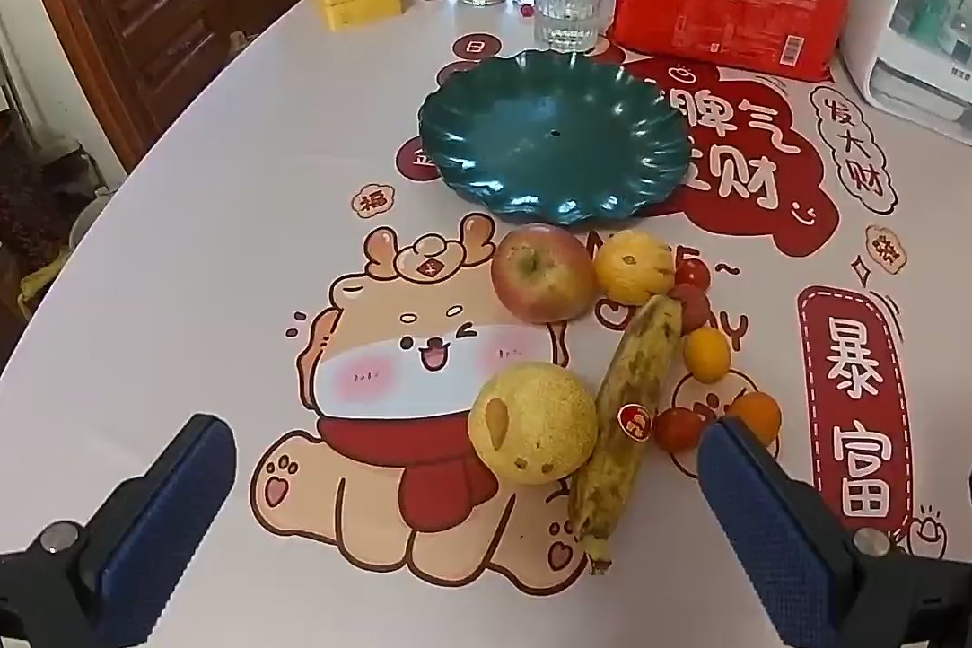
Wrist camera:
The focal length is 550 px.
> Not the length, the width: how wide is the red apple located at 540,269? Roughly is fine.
0.06 metres
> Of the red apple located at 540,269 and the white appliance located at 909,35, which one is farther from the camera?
The white appliance
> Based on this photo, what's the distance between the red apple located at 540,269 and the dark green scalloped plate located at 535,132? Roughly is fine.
0.19 metres
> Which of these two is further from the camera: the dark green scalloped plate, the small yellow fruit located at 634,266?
The dark green scalloped plate
